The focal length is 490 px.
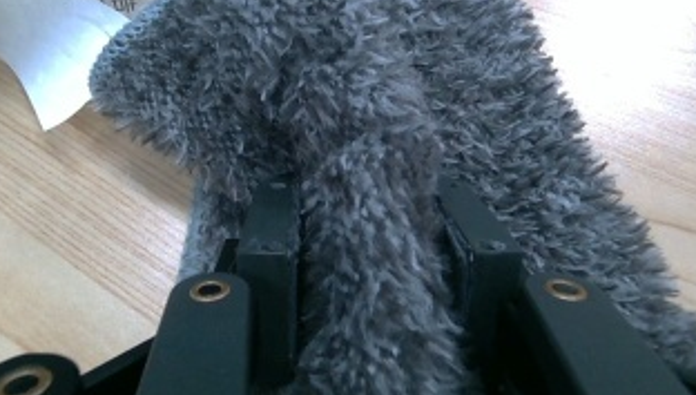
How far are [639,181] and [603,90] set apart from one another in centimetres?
3.0

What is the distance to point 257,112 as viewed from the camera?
8.6 centimetres

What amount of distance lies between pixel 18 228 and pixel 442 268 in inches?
3.98

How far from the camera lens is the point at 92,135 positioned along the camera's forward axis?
0.416 ft

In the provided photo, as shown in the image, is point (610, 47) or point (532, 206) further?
point (610, 47)

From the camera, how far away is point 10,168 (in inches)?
4.75

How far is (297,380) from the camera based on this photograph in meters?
0.072

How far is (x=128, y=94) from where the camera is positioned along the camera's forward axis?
3.51 inches

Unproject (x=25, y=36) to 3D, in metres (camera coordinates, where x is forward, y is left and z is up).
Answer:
(0.130, 0.091, 0.045)

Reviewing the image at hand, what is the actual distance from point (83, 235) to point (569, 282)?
0.341 feet

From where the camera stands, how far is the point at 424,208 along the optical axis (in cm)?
8.1

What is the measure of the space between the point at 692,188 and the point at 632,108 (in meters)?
0.027

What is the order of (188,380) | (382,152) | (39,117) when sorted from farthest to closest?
(39,117), (382,152), (188,380)

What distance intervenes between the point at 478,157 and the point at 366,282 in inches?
1.53

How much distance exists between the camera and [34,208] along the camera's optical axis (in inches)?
4.55

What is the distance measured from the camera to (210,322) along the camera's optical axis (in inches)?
2.35

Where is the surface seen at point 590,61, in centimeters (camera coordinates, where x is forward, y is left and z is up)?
(14.8, -7.2, 4.1)

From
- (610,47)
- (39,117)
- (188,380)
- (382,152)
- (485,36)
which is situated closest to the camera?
(188,380)

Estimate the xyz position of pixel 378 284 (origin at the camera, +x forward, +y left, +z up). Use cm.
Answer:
(7.3, -0.4, -1.3)

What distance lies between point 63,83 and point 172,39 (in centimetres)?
6.5

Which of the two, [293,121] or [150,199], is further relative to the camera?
[150,199]

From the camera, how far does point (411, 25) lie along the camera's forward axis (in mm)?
99
